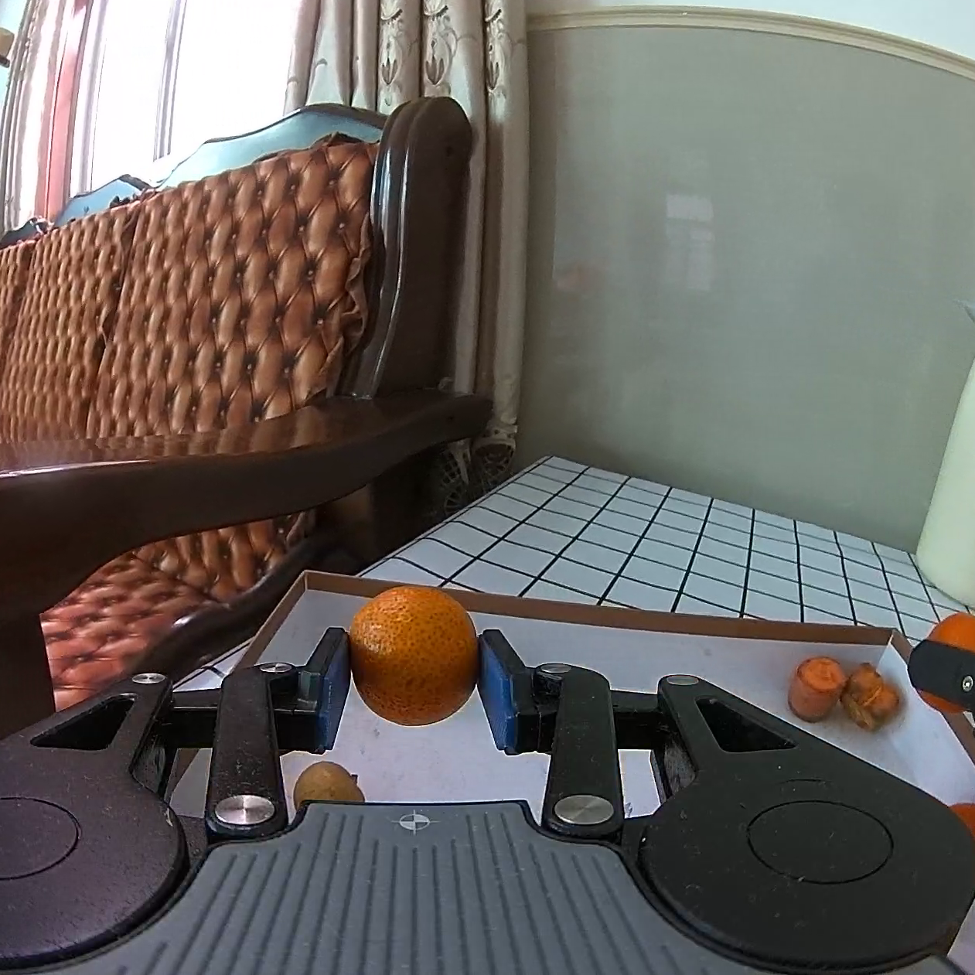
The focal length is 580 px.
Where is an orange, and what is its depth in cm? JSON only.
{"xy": [413, 638], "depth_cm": 13.3}
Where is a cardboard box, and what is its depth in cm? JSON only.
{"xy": [451, 760], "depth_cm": 22.5}
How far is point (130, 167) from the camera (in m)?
1.15
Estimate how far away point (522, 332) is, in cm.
63.3
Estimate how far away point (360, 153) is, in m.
0.52
